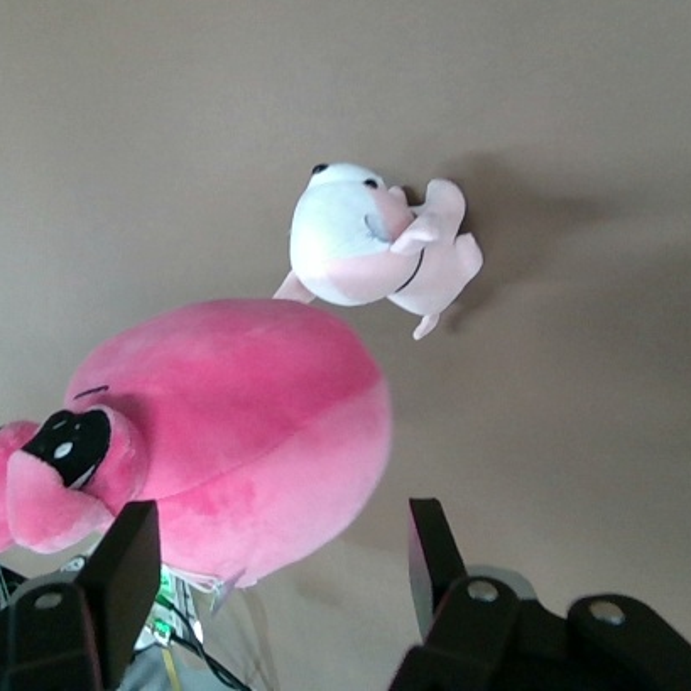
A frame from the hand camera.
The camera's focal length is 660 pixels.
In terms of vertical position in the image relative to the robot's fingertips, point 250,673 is further down.
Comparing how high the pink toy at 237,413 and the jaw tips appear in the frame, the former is higher.
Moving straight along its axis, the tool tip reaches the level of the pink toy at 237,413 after 5.4 cm.
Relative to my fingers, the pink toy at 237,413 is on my left.
